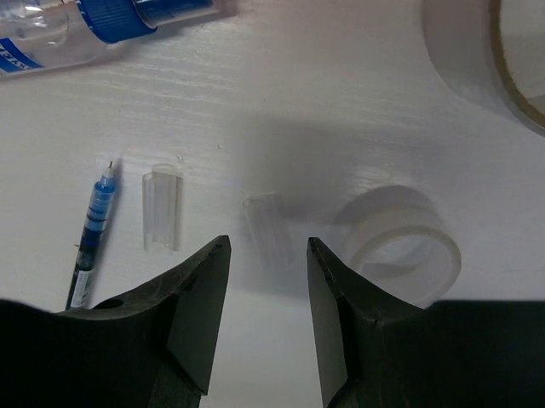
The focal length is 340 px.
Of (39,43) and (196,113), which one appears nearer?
(39,43)

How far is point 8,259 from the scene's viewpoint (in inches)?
7.16

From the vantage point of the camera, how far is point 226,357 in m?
0.213

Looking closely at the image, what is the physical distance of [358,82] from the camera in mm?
131

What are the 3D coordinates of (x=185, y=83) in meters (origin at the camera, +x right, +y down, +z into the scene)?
(-0.038, -0.048, 0.134)

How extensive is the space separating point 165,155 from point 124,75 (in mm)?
36

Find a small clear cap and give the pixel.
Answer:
(262, 223)

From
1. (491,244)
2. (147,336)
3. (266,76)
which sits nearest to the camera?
(147,336)

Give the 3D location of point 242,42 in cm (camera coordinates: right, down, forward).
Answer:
(-1.4, -6.0, 12.6)

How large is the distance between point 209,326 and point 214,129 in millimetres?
79

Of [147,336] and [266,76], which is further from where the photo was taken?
[266,76]

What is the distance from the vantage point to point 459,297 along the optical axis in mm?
180

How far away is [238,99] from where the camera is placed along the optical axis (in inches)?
5.36

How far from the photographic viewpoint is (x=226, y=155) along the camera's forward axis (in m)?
0.148

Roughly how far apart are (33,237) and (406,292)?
19.7 cm

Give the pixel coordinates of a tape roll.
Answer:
(396, 242)

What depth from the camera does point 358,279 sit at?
95 mm

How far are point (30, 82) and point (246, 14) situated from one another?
94 mm

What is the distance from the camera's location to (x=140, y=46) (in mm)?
128
